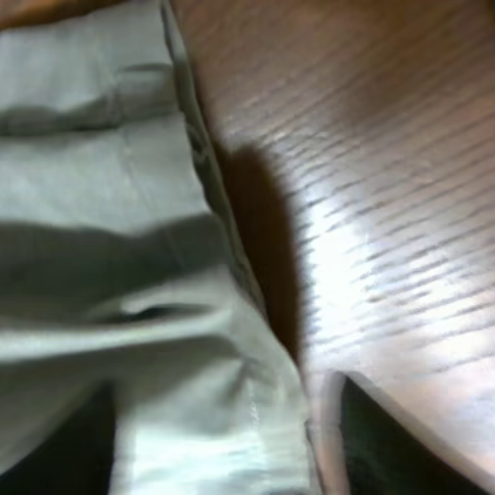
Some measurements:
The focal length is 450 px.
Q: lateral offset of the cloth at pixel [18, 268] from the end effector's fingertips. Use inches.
Roughly 3.0in to the left.
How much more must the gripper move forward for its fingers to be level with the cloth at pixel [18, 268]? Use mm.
74mm or so.
